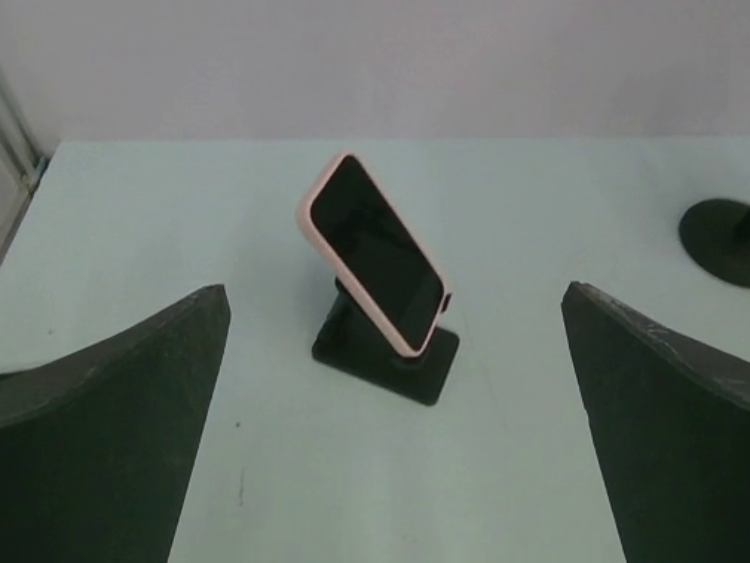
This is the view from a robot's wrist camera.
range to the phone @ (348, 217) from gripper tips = 24.4 centimeters.
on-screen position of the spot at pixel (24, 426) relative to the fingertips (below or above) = Below.
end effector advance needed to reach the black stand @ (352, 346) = 14.5 centimeters.
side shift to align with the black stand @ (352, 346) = 3.9 centimeters left.
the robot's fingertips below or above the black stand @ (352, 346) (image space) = Above.
